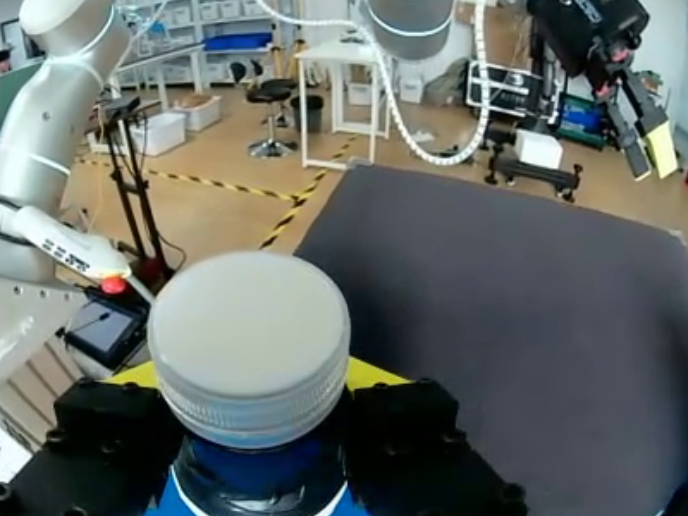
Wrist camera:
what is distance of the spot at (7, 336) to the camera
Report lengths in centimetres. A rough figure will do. 27
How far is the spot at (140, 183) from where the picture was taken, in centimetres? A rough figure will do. 111
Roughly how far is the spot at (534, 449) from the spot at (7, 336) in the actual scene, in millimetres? 529
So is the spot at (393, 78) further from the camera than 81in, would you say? yes
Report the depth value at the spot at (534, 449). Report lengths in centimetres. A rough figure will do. 23
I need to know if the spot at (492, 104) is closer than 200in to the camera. yes
